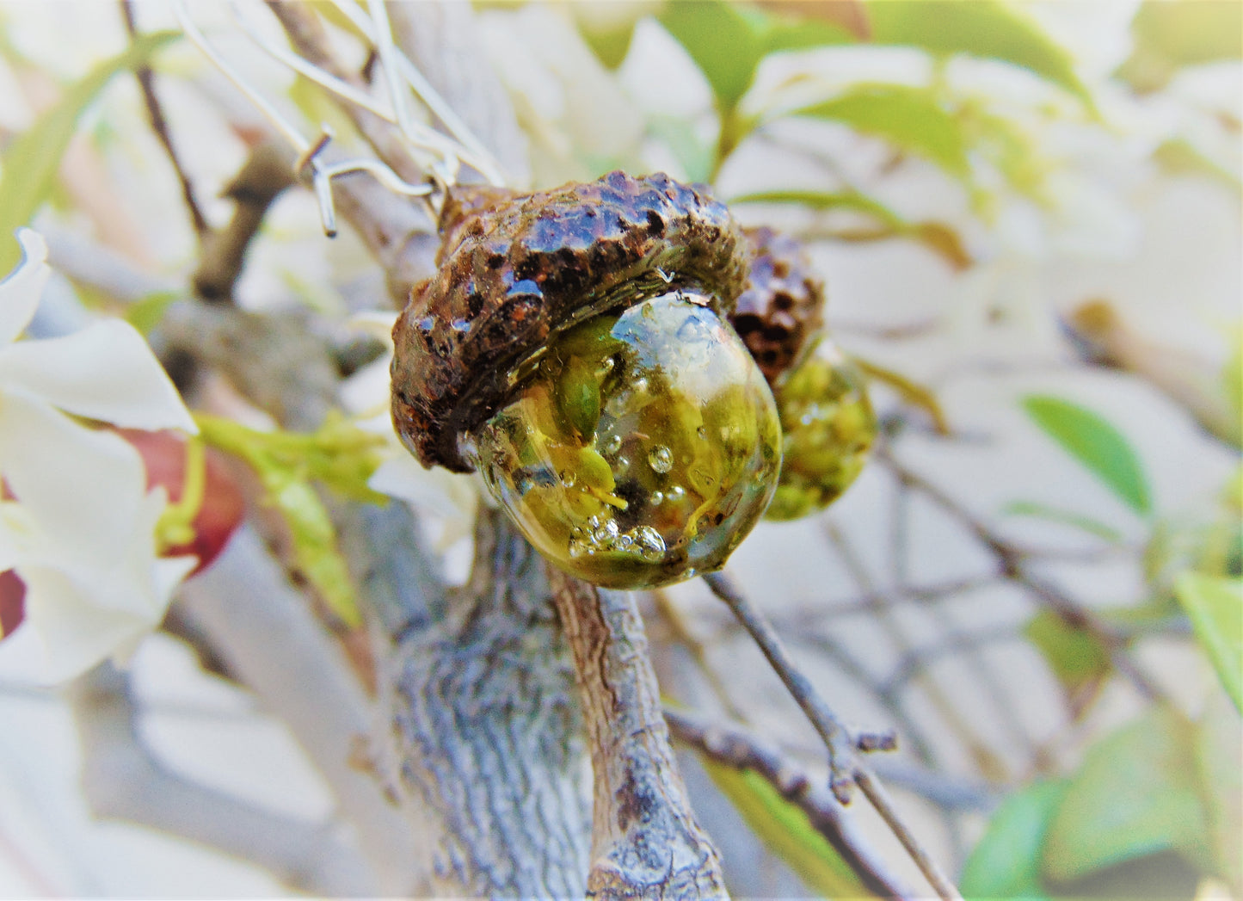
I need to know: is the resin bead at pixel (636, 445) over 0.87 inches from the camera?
yep
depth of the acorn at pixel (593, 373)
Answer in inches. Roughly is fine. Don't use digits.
two inches
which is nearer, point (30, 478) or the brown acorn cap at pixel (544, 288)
the brown acorn cap at pixel (544, 288)
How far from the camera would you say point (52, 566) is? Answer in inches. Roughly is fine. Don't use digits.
three inches
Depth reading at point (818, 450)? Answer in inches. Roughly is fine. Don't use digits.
three inches
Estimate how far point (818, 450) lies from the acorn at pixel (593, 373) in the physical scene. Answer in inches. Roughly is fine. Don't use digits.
one inch
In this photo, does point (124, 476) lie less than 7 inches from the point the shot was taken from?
yep
